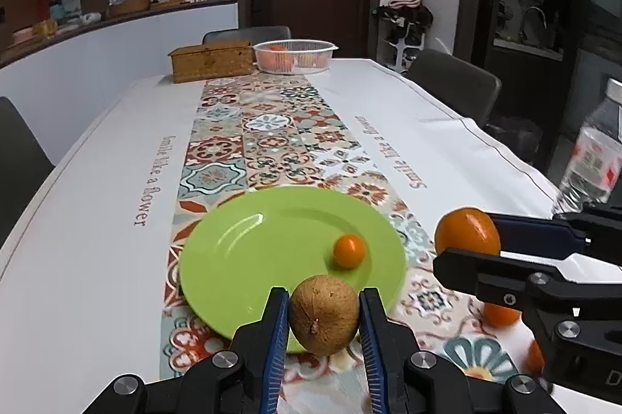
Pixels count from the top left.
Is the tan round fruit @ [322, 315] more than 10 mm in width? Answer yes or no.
yes

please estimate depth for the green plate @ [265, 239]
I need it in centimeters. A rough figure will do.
About 35 cm from the camera.

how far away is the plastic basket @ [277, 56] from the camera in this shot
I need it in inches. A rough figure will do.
Roughly 35 in.

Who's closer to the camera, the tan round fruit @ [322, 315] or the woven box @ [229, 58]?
The tan round fruit is nearer the lens.

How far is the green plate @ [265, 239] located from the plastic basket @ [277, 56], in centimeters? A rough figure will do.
approx 72 cm

